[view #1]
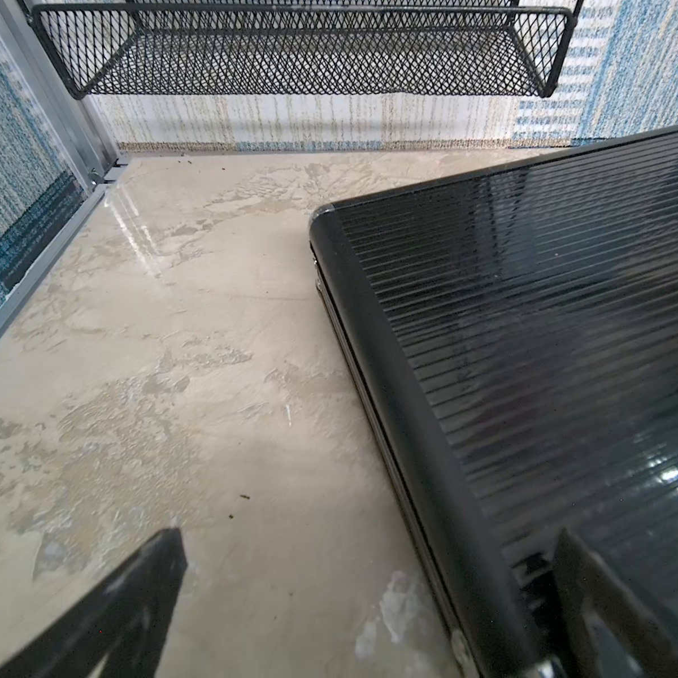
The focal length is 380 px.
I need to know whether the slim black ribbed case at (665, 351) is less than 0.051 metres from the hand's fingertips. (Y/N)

N

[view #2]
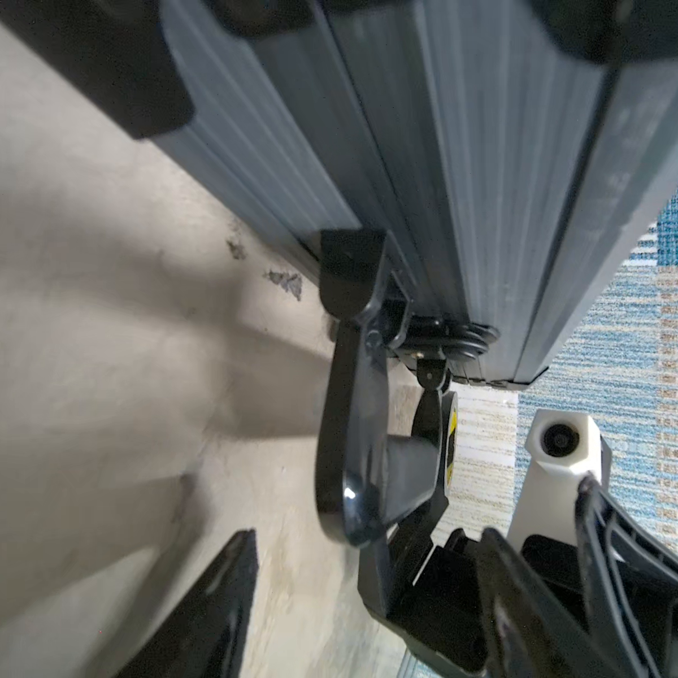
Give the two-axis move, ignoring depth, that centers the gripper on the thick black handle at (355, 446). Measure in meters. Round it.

left 0.00; up 0.03

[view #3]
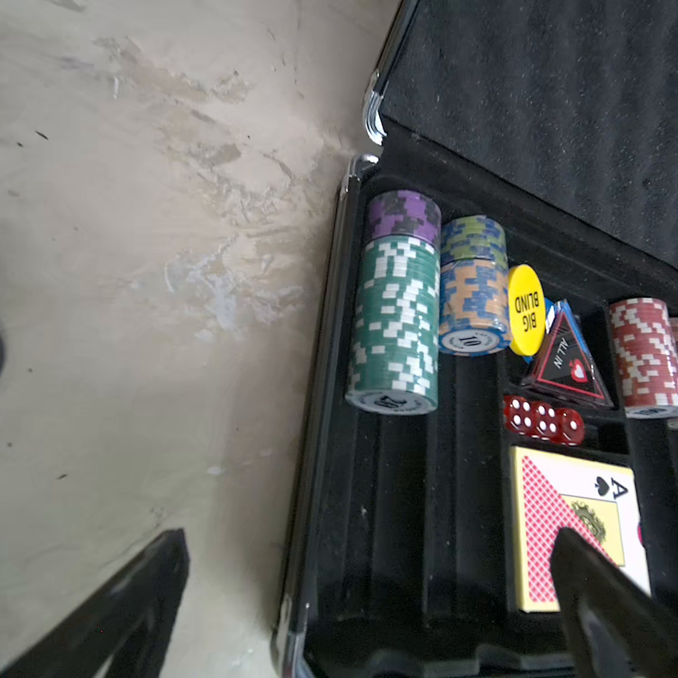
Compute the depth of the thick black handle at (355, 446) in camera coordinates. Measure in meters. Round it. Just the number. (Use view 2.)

0.08

